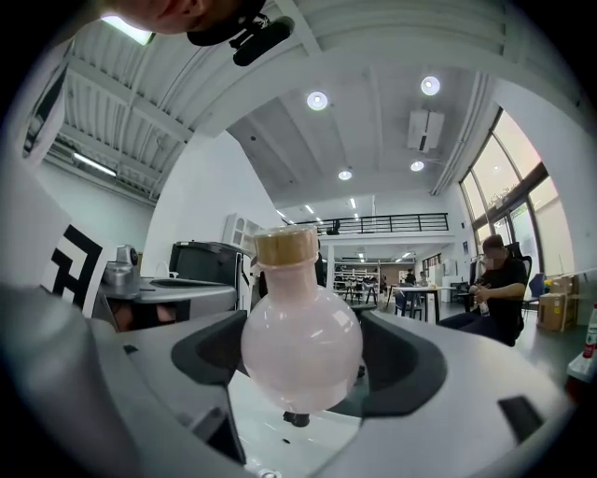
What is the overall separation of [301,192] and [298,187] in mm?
387

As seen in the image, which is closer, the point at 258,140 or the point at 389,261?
the point at 258,140

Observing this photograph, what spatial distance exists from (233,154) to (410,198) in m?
6.428

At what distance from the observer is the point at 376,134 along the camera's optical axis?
3837 millimetres

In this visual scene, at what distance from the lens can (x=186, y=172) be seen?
1.139 metres

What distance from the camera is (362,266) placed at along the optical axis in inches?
225.07

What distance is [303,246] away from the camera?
0.199 ft

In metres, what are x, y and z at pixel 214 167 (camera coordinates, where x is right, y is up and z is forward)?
(-1.552, 1.344, 2.129)

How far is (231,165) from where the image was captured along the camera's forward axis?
2.524m

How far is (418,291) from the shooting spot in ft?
4.829

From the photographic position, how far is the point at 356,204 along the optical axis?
6.111m

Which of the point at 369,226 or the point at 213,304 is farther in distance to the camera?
the point at 369,226

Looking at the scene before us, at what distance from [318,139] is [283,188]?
3.132 meters

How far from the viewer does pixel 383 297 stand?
460.8 cm

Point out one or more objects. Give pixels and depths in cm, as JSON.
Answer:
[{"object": "bottle", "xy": [300, 350], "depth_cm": 5.3}]

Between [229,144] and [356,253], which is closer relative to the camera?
[229,144]

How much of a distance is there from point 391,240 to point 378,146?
11.744 ft

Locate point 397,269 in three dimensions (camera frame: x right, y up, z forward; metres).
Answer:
(4.339, -1.206, 5.493)
